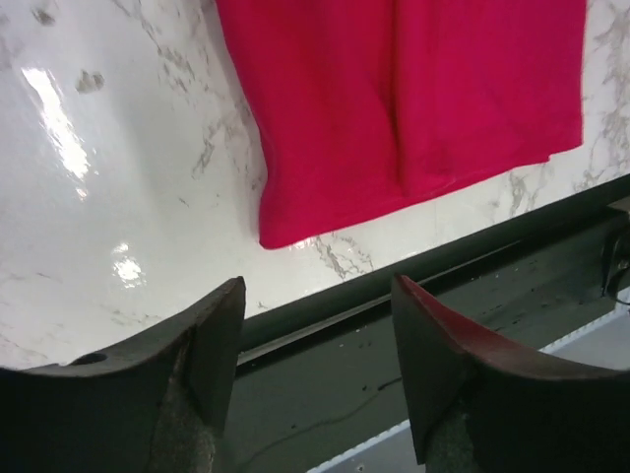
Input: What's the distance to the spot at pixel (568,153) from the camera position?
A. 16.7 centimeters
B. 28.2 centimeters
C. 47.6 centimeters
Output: B
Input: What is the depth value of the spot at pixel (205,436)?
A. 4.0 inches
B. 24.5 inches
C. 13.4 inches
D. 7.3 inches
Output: A
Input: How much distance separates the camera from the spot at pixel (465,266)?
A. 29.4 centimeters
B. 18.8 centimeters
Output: A
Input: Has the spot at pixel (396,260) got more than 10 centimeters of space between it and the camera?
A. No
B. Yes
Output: B
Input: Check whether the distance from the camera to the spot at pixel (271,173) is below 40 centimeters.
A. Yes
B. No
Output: A
